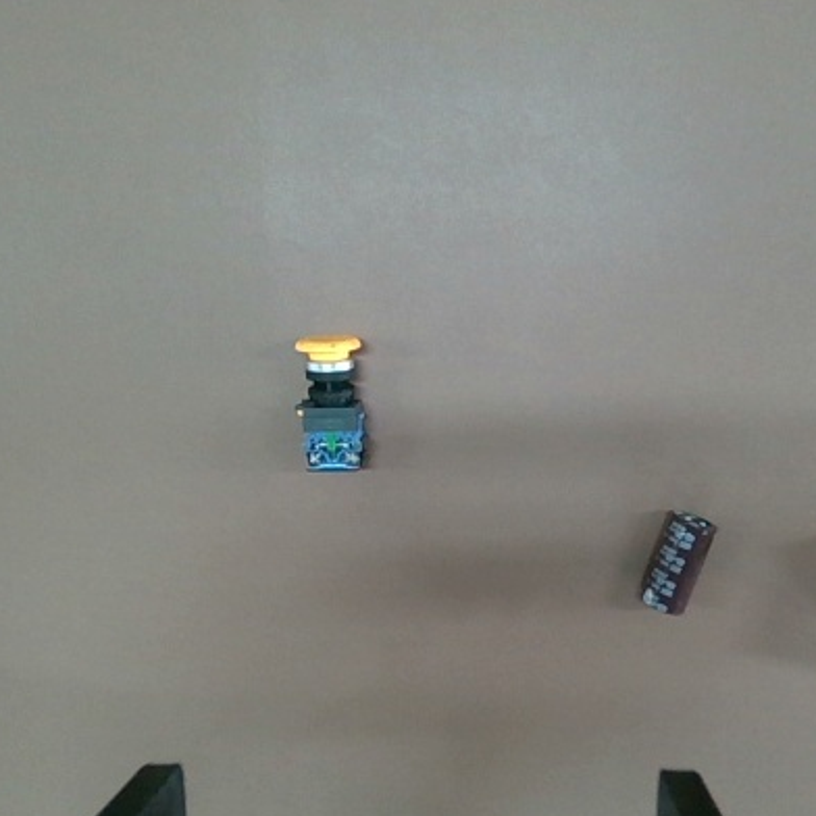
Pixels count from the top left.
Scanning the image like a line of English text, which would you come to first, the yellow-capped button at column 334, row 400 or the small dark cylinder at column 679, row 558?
the yellow-capped button
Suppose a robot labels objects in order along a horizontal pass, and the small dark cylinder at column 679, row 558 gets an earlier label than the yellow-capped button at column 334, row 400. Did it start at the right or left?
right
